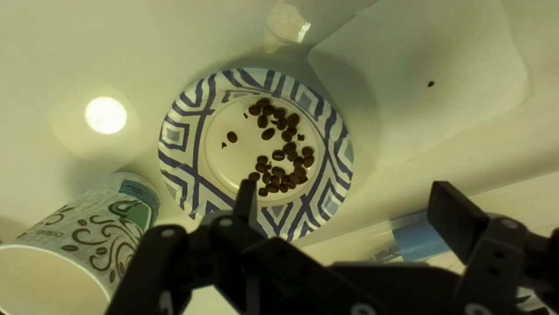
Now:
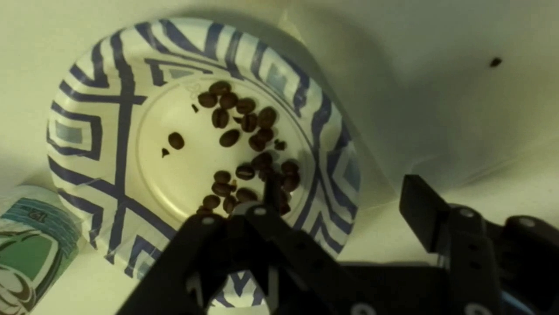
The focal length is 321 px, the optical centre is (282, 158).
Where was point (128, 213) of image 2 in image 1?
[200, 186]
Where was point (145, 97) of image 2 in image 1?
[214, 110]
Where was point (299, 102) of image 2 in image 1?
[318, 113]
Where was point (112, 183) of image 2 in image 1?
[191, 166]
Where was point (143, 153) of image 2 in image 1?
[208, 146]
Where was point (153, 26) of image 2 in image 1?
[234, 73]
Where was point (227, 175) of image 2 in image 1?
[265, 158]
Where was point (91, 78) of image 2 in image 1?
[193, 102]
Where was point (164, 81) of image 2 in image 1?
[227, 100]
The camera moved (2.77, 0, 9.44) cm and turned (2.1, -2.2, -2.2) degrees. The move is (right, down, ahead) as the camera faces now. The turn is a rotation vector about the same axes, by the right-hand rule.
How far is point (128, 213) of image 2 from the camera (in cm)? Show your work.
Same point in image 1: (200, 186)
Lens distortion: small
Corrected for the turn = (200, 186) rotated by (-2.1, 2.2, 2.2) degrees = (212, 195)
Disparity in x = 212 - 128 = 84 px
Pixels from centre = 212 - 282 = -70 px
Depth = (focal length × move right - pixels from centre × move ahead) / disparity = (321 × 2.77 - (-70) × 9.44) / 84 = (889.17 - (-660.8)) / 84 = 1549.97 / 84 = 18.5 cm
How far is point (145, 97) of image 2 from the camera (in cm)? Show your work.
Same point in image 1: (214, 110)
Lens distortion: small
Corrected for the turn = (214, 110) rotated by (-2.1, 2.2, 2.2) degrees = (229, 120)
Disparity in x = 229 - 145 = 84 px
Pixels from centre = 229 - 282 = -53 px
Depth = (focal length × move right - pixels from centre × move ahead) / disparity = (321 × 2.77 - (-53) × 9.44) / 84 = (889.17 - (-500.32)) / 84 = 1389.49 / 84 = 16.5 cm
